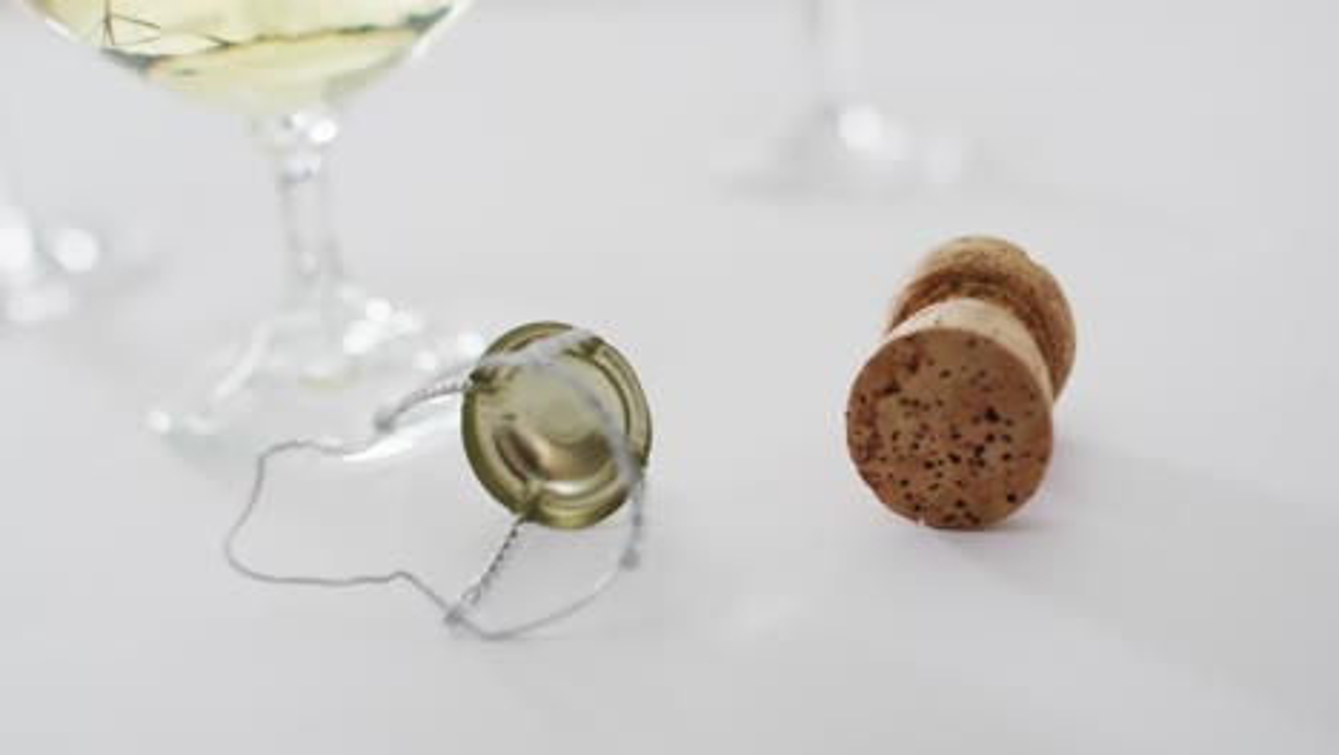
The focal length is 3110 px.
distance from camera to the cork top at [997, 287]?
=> 46.7 cm
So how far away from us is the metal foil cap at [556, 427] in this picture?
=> 45.9 cm
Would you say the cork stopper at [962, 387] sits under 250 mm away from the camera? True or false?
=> false
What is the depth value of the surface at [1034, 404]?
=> 44.1 cm
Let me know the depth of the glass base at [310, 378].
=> 53.4 cm
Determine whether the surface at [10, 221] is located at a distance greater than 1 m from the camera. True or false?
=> false
